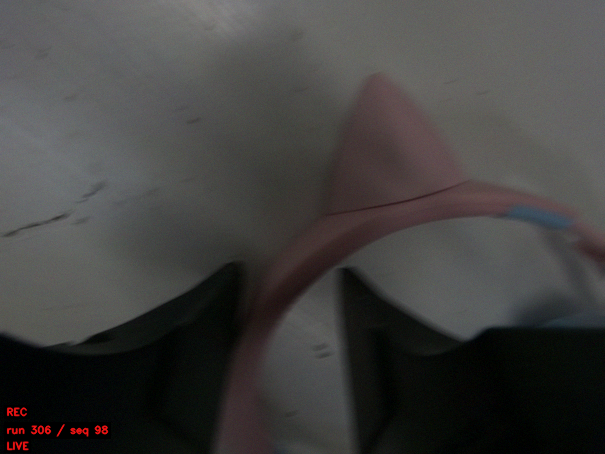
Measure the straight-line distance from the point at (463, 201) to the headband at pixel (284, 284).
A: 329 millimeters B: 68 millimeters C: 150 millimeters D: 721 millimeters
B: 68 millimeters
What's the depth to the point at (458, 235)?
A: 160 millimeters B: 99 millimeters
A: 160 millimeters
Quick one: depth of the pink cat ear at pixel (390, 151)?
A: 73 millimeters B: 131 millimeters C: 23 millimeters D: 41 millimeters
B: 131 millimeters
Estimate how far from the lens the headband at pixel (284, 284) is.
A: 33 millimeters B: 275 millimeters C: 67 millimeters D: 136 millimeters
D: 136 millimeters
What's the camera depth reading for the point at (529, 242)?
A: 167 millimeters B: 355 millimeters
A: 167 millimeters
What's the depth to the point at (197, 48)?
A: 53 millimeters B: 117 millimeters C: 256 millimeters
B: 117 millimeters
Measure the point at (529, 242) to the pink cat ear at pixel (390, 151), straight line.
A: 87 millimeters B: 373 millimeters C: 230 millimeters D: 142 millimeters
A: 87 millimeters
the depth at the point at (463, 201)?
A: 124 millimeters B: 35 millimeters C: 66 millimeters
A: 124 millimeters
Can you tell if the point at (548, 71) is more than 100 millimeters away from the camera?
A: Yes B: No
A: Yes
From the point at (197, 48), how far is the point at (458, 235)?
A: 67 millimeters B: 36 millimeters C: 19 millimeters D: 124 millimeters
D: 124 millimeters
